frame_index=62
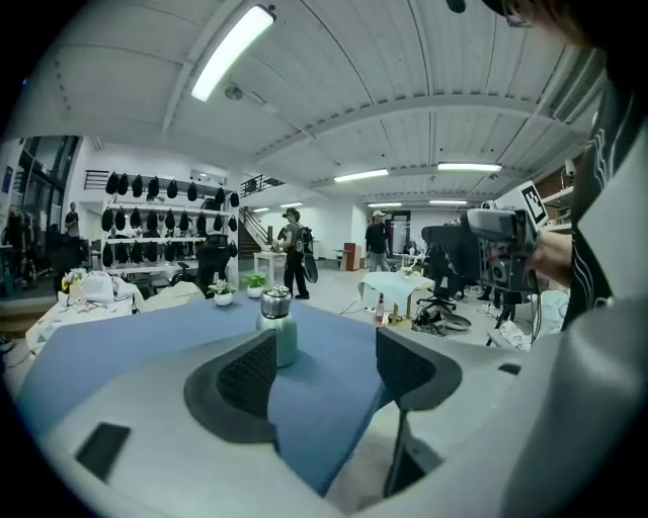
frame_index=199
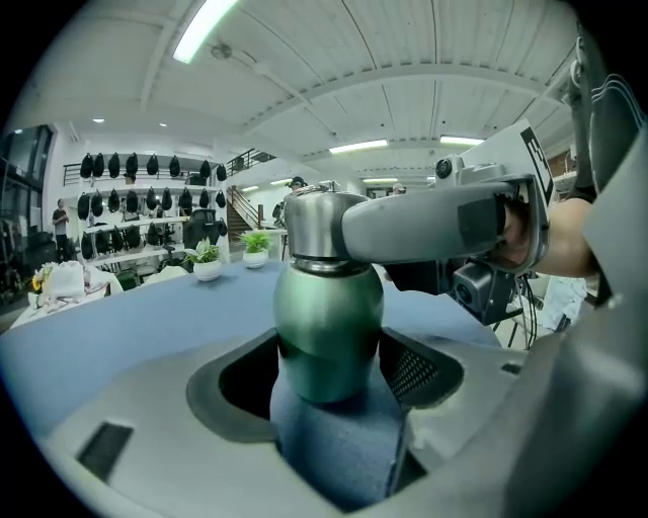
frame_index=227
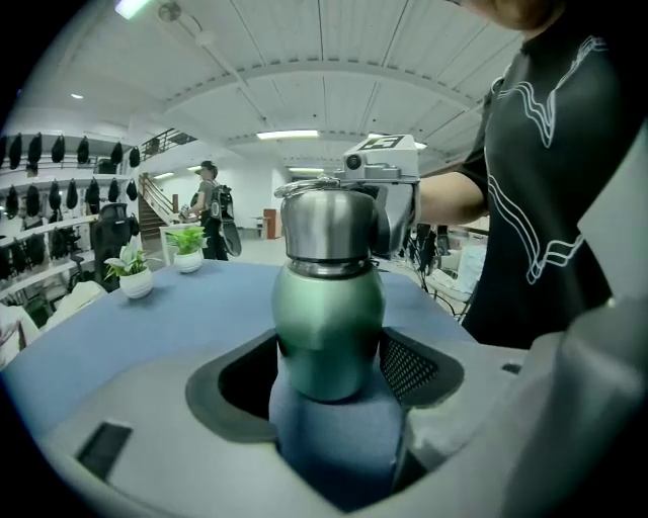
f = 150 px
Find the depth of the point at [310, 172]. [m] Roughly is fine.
5.0
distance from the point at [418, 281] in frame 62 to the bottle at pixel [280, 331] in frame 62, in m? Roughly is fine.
1.2
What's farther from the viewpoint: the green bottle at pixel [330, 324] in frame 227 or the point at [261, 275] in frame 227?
point at [261, 275] in frame 227
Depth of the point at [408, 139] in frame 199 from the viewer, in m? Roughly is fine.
2.7
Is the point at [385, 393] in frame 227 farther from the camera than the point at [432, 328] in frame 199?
No
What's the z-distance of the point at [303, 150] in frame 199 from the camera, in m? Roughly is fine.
3.7
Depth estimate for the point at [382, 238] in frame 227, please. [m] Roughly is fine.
0.1
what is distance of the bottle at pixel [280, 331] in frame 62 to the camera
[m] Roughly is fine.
0.2
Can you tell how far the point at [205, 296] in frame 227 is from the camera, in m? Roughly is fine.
0.2
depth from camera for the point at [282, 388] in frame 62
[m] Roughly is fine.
0.2
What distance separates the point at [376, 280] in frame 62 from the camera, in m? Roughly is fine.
1.2
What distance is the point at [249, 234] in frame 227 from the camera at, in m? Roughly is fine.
4.8
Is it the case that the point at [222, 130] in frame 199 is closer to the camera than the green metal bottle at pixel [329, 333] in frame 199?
No
